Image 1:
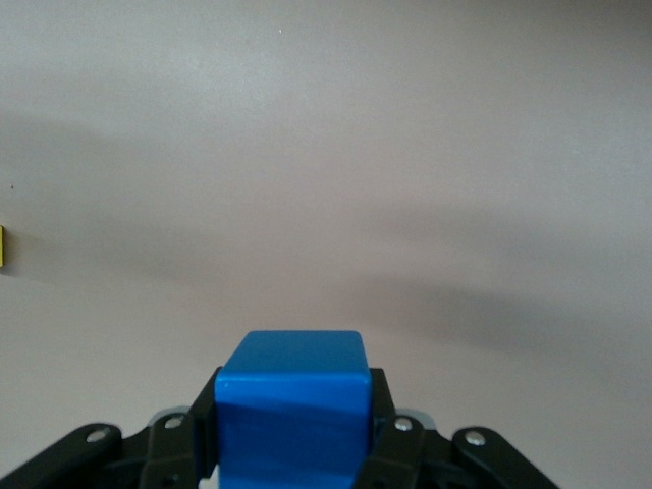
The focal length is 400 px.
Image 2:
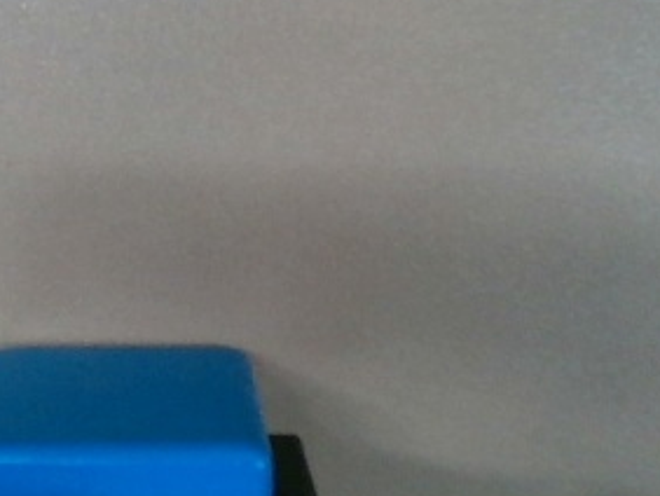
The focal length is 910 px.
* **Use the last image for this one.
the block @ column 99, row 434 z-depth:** 13 cm
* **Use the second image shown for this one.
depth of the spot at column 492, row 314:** 18 cm
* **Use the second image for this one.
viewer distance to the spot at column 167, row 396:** 15 cm
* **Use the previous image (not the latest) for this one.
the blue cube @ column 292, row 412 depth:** 13 cm
